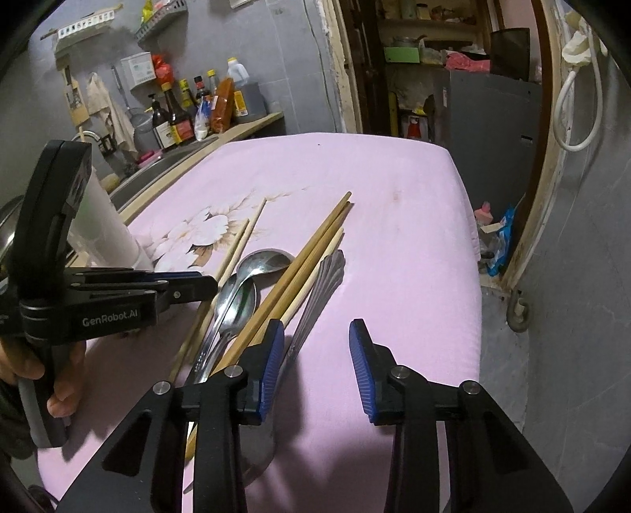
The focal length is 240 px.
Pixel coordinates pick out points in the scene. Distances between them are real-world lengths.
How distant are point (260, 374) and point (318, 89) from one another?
80.3cm

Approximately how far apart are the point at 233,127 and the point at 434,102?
116.3 centimetres

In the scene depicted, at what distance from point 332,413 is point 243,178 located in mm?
308

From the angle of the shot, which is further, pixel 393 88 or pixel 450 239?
pixel 393 88

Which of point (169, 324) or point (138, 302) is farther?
point (169, 324)

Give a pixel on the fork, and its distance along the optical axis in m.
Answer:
(316, 292), 0.154 m

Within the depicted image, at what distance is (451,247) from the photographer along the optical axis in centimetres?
16.3

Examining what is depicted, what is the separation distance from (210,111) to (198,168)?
0.409m

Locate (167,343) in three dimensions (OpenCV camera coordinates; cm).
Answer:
(-11.2, 6.1, 15.5)

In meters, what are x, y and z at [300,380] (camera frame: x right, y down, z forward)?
(-0.007, 0.062, 0.118)

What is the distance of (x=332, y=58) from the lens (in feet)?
1.744

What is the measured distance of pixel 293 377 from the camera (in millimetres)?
120

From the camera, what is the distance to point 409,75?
130.3 centimetres

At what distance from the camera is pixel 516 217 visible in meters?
0.749

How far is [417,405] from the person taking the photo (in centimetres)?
5.5

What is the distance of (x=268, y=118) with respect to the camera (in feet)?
2.202

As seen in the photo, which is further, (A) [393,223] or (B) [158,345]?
(A) [393,223]

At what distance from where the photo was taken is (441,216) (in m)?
0.190
